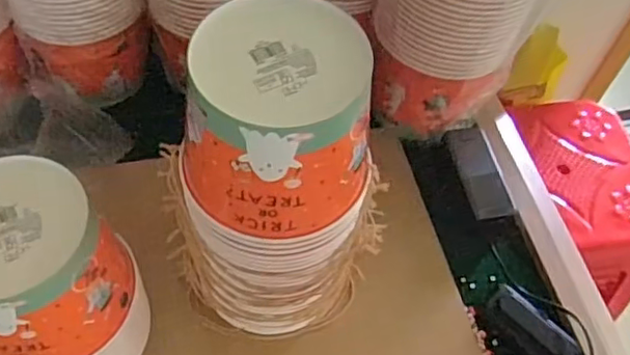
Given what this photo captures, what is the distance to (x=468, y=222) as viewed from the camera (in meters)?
0.769

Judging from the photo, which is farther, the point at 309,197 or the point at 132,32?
the point at 132,32

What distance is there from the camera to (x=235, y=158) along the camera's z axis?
0.433 meters

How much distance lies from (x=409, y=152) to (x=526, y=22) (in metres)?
0.215

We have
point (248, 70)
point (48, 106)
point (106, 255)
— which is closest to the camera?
point (248, 70)

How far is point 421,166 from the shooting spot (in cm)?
80.7

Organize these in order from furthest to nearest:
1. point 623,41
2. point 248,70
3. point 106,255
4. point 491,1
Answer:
point 623,41 > point 491,1 > point 106,255 > point 248,70

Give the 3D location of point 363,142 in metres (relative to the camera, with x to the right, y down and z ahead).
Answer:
(0.036, -0.027, 0.474)

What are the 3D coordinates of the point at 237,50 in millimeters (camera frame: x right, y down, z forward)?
(-56, -92, 445)

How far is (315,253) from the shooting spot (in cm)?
54.0

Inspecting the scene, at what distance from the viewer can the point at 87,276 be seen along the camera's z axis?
19.42 inches

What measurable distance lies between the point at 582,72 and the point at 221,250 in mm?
1088

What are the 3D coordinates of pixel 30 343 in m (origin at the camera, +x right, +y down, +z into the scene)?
(-0.232, 0.135, 0.495)

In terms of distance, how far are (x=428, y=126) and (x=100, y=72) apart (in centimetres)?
42.0

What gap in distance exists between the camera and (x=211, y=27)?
44.3cm

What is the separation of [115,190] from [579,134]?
2.616ft

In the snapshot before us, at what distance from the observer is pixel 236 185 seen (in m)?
0.456

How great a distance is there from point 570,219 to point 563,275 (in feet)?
0.977

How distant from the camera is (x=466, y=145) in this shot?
0.791 metres

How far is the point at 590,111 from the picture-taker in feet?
3.741

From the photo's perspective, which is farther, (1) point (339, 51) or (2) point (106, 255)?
(2) point (106, 255)

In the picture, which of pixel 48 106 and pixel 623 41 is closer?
pixel 48 106

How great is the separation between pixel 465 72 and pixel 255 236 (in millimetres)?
345
